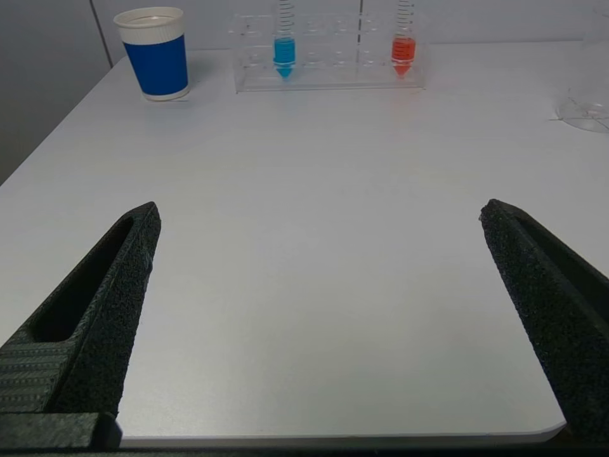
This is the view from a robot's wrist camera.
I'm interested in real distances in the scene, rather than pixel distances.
Query: How far is it from the spot at [151, 357] over to the spot at [242, 44]? Tell me briefly.
Result: ~19.1 inches
Query: How far is it from the spot at [589, 208] over to the spot at [384, 322]? Tell me briefly.
Result: ~8.3 inches
Query: How far is it from the spot at [271, 404] over to the spot at [219, 369]? Tell me briefly.
Result: ~1.5 inches
Query: I'm trying to tell which is farther from the camera, the spot at [589, 208] or the spot at [271, 404]. Answer in a sentence.
Result: The farther one is the spot at [589, 208].
Query: In terms of distance to the camera, which is greater: the spot at [219, 369] or the spot at [242, 44]? Answer in a sentence.
Result: That's the spot at [242, 44].
Query: Camera distance of the spot at [151, 357]? Tell me briefly.
Result: Estimated at 9.6 inches.
Query: Work out how far the spot at [277, 432] is from the camera's viewpoint. Answer in a sentence.
Result: The depth is 8.3 inches.
